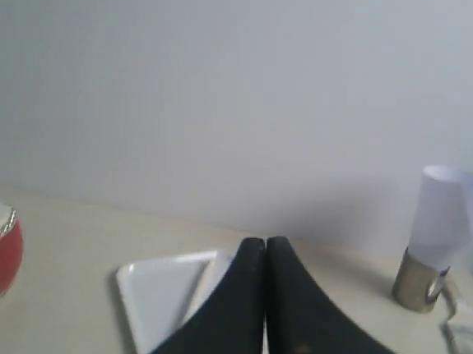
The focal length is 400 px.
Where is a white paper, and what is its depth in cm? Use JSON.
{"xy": [459, 201], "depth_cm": 54.4}
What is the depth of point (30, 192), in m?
0.783
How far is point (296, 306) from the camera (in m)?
0.080
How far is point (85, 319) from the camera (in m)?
0.527
